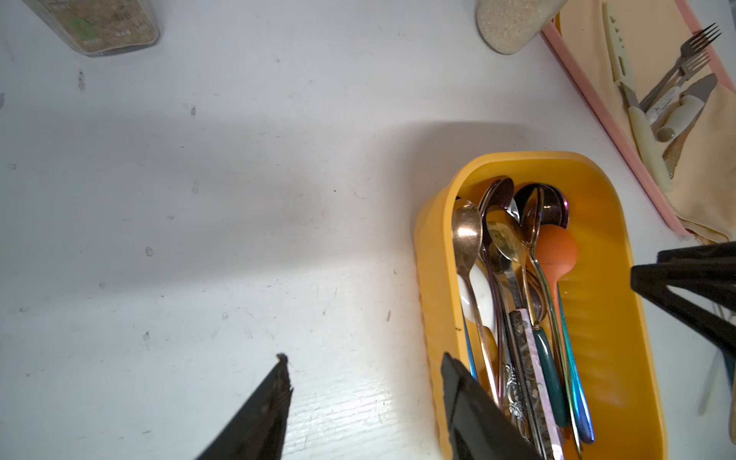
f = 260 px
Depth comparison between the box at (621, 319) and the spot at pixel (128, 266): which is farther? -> The box at (621, 319).
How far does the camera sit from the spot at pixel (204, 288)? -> Depth: 16.9 cm.
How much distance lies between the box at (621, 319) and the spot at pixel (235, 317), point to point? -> That's roughly 29.0 cm.
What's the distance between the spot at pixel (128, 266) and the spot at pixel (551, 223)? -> About 31.7 cm.
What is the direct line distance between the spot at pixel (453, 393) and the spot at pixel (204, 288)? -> Roughly 16.0 cm in a straight line.
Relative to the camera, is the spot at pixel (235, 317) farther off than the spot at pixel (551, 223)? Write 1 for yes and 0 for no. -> 0
